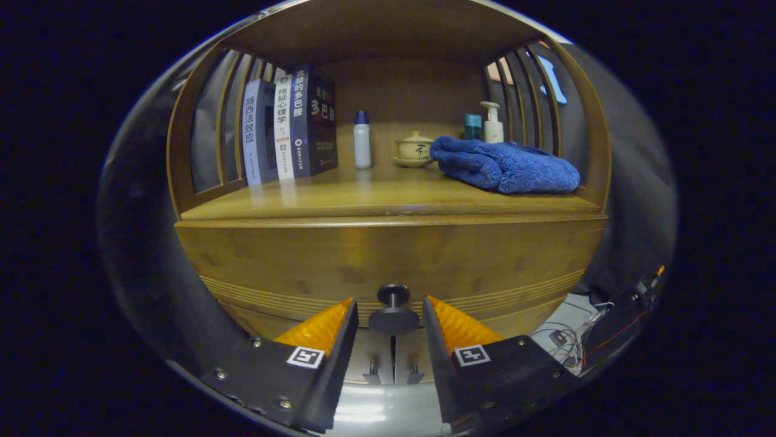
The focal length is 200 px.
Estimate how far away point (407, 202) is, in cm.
14.9
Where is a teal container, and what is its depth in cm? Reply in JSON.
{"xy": [473, 128], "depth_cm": 34.6}
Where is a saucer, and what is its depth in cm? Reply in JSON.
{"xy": [408, 162], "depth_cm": 35.6}
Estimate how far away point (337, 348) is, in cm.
7.7
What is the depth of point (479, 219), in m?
0.14
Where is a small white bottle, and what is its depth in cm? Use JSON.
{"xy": [362, 152], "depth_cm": 35.5}
